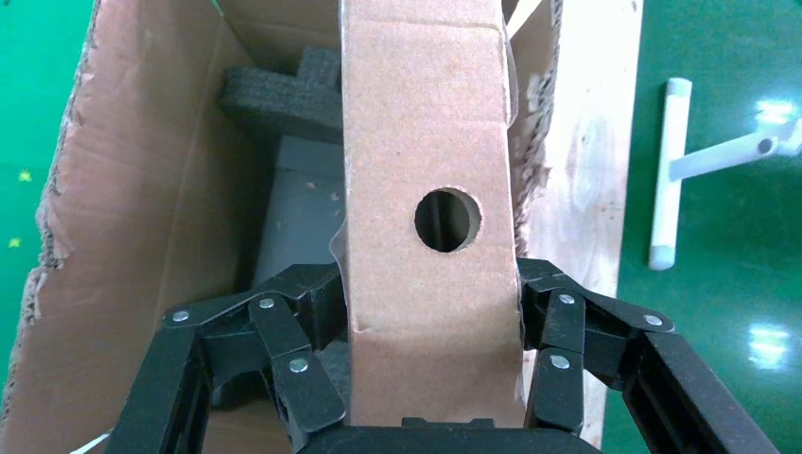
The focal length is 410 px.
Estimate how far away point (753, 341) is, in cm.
114.3
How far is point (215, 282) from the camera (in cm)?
49.0
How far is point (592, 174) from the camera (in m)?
1.071
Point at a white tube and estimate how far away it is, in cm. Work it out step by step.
Position in the image: (677, 89)
Edge pixels: (660, 269), (679, 78)
Size in the image = √((679 − 660)² + (269 − 78)²) = 192 px
True size ≈ 51.4 cm
Distance from the camera = focal length × true size ÷ size in the image = 410 × 51.4 ÷ 192 = 109.8 cm
